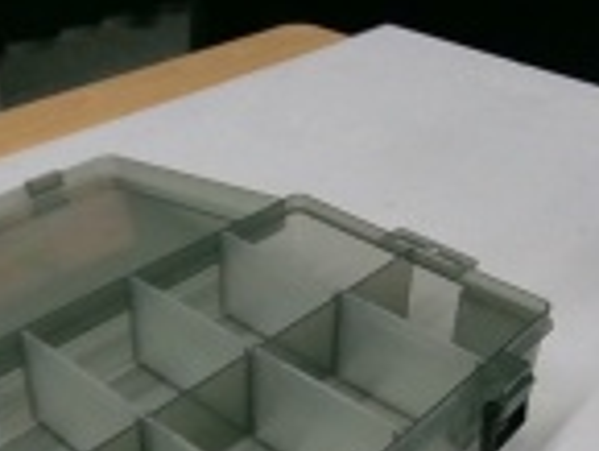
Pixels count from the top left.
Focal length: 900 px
### What is the distance between the camera and the box located at [287, 378], in mm? Digits only.
299

### What is the direct line distance between the box located at [287, 378] and pixel [30, 295], in mm? Digits only.
148

### Along the viewing direction, how far away is pixel [555, 382], in mm? Digits only.
360

